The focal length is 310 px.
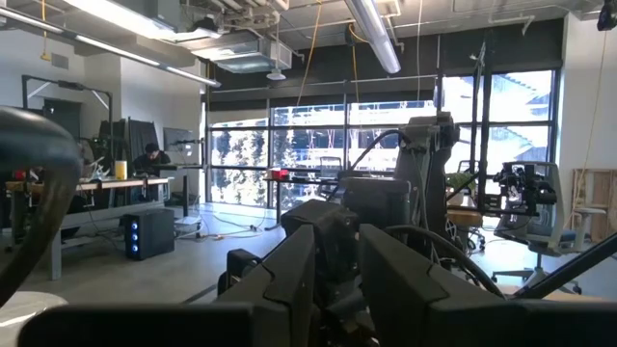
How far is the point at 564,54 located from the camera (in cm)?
388.7

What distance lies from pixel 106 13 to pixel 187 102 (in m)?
2.32

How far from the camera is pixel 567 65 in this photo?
3.87 m

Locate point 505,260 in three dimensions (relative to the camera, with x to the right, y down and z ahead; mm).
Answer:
(2076, 895, 3290)

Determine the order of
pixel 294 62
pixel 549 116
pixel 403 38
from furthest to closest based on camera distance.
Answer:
pixel 294 62 → pixel 403 38 → pixel 549 116

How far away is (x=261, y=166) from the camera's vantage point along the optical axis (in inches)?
216.40

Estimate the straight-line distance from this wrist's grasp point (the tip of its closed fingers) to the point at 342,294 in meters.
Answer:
0.13

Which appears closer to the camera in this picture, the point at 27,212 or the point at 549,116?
the point at 27,212

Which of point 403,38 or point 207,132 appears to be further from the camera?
point 207,132

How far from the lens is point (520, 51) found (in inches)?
162.72

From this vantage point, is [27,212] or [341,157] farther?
[341,157]

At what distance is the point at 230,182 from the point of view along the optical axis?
5.70 m

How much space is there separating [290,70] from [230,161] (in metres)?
1.93

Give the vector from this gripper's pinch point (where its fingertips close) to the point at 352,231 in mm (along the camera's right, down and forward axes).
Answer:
(21, 22, 121)

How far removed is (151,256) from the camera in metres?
3.51

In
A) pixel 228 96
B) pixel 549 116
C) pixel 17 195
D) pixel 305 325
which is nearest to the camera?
pixel 305 325

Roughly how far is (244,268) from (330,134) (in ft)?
16.08

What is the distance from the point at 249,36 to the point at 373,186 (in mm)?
4764

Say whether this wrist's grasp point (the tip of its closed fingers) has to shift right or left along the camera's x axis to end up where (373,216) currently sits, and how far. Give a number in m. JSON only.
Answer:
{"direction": "right", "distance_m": 0.045}

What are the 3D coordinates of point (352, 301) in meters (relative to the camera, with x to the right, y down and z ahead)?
(0.030, 0.088, 0.221)

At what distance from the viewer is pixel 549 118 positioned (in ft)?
13.42

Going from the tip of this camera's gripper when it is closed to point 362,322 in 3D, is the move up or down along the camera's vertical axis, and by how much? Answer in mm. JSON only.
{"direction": "down", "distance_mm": 78}

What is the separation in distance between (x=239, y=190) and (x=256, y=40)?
255.4cm

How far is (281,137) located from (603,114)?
14.295 ft

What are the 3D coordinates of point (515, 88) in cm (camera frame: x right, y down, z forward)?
(280.8, -121.2, 423.7)

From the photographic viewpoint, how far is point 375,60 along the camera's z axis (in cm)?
481.0

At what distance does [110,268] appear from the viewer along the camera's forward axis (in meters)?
3.16
